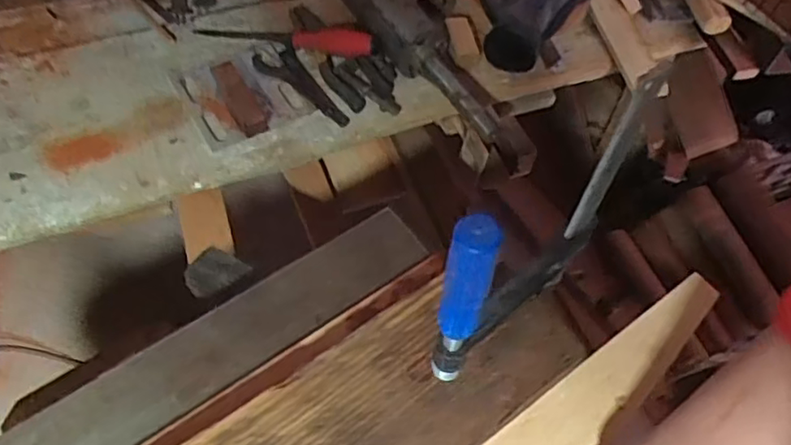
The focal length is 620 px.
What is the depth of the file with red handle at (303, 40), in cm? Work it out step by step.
Edge pixels: (196, 29), (373, 54)
Actual span ≈ 23.2 cm
Apparent span = √((373 − 196)² + (54 − 29)²) = 179 px
Distance from the camera = focal length × actual span ÷ apparent span = 620 × 23.2 ÷ 179 = 80.4 cm
